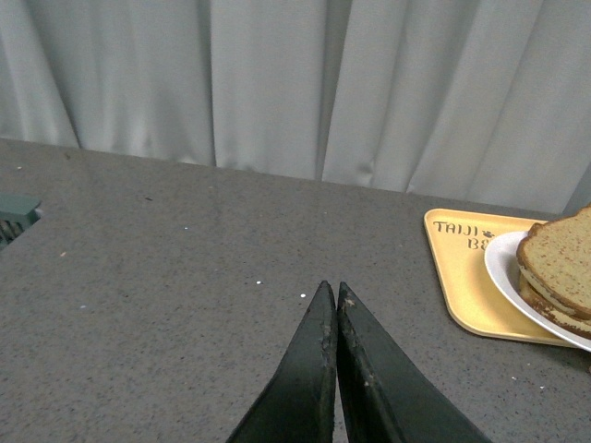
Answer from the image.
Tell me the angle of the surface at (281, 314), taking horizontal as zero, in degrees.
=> 0°
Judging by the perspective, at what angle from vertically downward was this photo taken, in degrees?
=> 54°
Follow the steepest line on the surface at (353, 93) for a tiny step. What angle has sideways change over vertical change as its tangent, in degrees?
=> 5°
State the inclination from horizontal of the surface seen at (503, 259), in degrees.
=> 17°
